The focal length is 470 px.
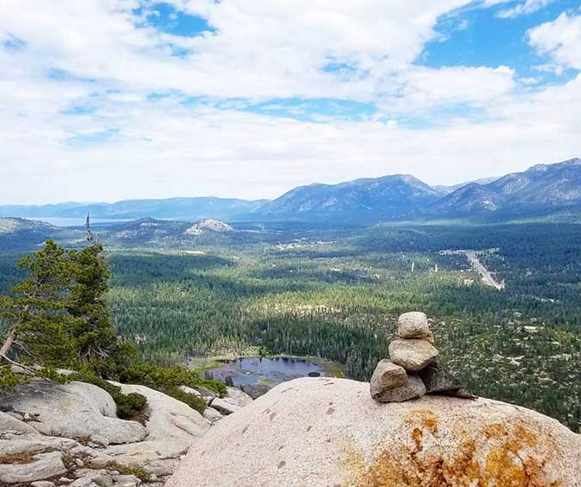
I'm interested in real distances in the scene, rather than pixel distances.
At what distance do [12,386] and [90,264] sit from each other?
2281cm

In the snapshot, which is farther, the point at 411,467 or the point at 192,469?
the point at 192,469

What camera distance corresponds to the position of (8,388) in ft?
113

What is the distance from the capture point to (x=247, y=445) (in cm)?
2058

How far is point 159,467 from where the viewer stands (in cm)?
2834

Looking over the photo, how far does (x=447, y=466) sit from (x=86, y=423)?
85.3 ft

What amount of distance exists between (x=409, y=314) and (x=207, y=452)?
37.5ft

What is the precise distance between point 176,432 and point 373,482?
84.7ft

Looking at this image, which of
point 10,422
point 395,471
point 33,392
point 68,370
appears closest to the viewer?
point 395,471

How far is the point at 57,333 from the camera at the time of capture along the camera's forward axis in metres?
37.4

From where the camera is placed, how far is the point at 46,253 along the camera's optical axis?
39412 millimetres

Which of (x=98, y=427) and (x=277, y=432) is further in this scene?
(x=98, y=427)

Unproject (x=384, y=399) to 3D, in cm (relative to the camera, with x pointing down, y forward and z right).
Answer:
(641, 1945, 386)

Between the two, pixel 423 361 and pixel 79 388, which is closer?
pixel 423 361

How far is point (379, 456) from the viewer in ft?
57.4

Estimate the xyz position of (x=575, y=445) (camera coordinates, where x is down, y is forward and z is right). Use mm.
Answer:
(8059, 18879, 11337)

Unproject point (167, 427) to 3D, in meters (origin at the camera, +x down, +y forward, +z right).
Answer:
(15.17, 38.80, -10.14)

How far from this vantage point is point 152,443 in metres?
33.8

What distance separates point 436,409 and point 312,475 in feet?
18.1

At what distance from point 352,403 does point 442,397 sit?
3731 millimetres

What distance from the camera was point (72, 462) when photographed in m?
26.4

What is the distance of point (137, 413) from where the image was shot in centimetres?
4090

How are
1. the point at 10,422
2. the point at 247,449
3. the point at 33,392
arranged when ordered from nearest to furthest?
the point at 247,449, the point at 10,422, the point at 33,392
